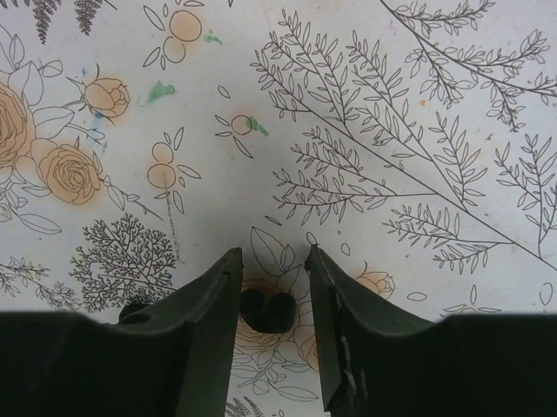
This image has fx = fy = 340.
camera depth of the spot at 325,61: 5in
lens-to-spot at 126,191 distance: 6in
the spot at 292,295 depth from viewpoint: 6in
estimated depth of the spot at 537,253: 6in
